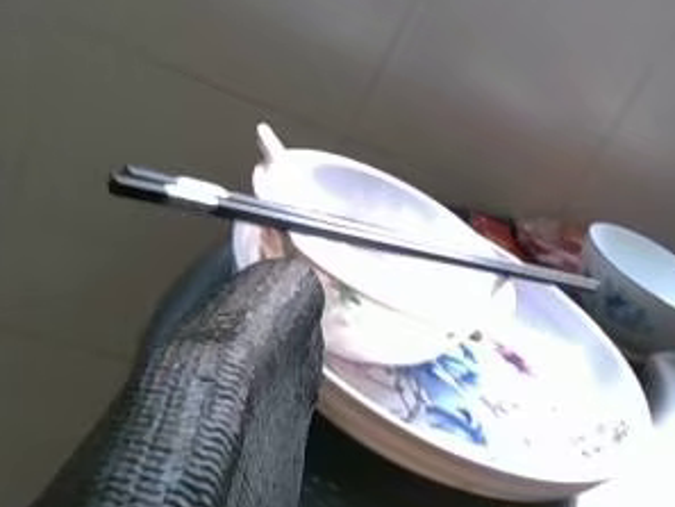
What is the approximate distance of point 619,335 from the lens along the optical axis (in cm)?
53.8

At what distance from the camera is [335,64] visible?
0.600 metres

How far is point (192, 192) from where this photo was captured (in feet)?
1.158

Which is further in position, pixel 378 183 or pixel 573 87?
pixel 573 87

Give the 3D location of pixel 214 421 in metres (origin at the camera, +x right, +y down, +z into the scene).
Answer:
(-0.009, 0.012, 0.067)

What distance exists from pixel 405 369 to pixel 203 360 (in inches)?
13.70

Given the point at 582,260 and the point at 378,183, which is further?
the point at 582,260

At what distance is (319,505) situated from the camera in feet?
1.099

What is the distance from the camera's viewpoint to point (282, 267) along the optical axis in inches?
3.91

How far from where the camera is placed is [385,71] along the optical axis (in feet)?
1.994

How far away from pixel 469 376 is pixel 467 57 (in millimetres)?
260

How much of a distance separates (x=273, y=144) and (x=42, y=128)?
0.757 feet

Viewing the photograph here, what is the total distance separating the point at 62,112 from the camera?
1.941 feet

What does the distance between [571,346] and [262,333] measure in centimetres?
41.4

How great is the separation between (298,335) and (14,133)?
1.792ft

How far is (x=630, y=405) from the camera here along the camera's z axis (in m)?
0.434

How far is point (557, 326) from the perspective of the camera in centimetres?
47.7

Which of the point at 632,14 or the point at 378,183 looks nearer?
the point at 378,183

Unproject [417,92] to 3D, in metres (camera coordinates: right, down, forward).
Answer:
(0.055, -0.109, 0.619)

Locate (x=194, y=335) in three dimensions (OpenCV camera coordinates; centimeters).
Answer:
(-1.2, 0.7, 7.9)

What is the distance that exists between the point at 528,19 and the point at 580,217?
6.72 inches
